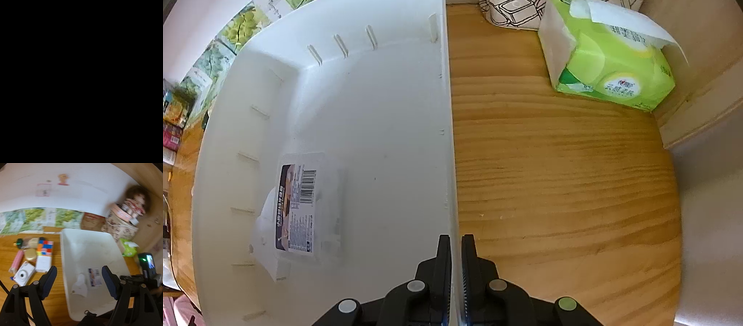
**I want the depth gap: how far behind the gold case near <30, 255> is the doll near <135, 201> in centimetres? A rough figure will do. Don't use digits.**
Seven centimetres

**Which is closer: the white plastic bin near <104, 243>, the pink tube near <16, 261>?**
The pink tube

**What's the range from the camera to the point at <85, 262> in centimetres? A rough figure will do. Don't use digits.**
Thirty-three centimetres

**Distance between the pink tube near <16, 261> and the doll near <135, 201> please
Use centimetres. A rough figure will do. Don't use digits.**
Sixty-five centimetres

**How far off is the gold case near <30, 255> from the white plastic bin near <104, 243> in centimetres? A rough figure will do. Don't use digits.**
Thirty-six centimetres

